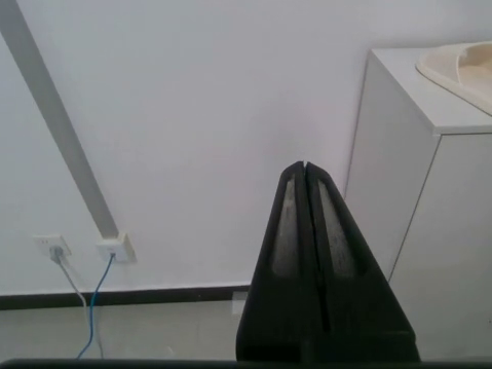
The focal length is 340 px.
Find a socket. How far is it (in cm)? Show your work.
Pixel: (117, 246)
Endpoints: (101, 256), (131, 246)
Apparent size = sqrt((131 - 101)^2 + (256 - 246)^2) = 32 px
Physical size: about 6.9 cm
Depth = focal length * physical size / apparent size = 340 * 6.9 / 32 = 73.3 cm
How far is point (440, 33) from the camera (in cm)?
49.5
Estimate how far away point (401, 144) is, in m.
0.39
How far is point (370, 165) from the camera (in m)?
0.51
